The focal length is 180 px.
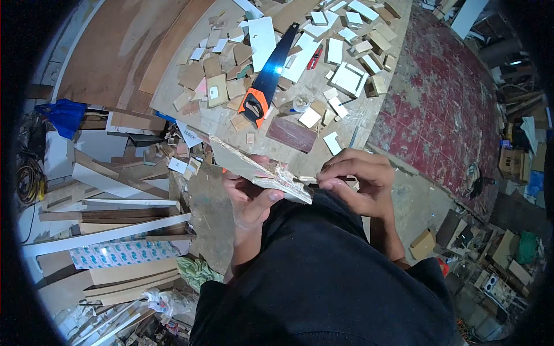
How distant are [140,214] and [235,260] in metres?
1.412

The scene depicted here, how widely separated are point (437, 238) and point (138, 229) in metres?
3.228

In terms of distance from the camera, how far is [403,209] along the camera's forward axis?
1518mm

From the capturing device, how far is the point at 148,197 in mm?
1271

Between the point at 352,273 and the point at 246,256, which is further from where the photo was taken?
the point at 246,256

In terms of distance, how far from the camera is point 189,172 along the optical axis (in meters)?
1.526

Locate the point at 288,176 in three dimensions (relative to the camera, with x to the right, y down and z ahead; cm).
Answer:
(0.2, -0.3, 20.8)

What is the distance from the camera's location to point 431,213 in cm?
151.8

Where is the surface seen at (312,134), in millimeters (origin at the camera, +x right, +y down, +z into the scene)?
(108, -188, 730)

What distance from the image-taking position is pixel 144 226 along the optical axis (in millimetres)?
1133

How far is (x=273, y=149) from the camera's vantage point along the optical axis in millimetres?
762

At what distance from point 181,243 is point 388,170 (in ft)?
6.529

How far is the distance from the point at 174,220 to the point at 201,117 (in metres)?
1.181

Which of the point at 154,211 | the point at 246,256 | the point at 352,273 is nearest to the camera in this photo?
the point at 352,273

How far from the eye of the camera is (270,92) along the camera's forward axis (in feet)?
2.220

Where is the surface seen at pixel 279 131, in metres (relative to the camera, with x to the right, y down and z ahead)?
(-0.030, -0.201, 0.727)

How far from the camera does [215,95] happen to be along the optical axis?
68.3 cm

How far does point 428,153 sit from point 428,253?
129.5cm

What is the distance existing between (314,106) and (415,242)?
192.4cm

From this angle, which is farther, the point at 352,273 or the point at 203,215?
the point at 203,215

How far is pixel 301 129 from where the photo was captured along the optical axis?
72.6 cm

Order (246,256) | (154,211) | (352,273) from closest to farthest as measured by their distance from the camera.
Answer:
(352,273)
(246,256)
(154,211)
